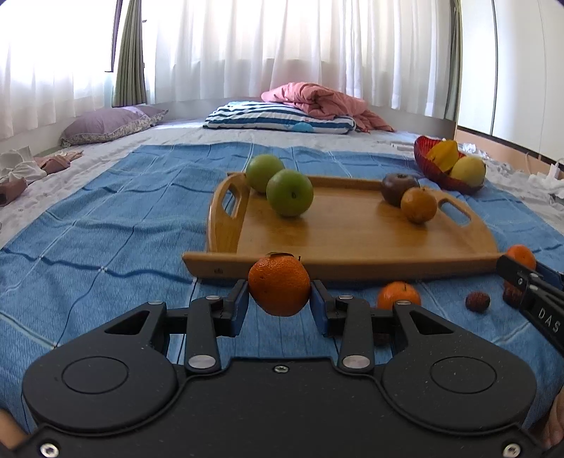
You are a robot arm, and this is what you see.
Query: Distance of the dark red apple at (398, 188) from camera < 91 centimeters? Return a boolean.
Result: true
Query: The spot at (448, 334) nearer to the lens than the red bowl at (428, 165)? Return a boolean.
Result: true
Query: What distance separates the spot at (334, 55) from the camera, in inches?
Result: I'd estimate 58.7 inches.
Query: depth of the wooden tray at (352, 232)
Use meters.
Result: It's 0.314 meters away.
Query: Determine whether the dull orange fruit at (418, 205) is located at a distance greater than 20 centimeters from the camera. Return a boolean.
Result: true
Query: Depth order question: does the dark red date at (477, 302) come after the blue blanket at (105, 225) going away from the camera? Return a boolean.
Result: false
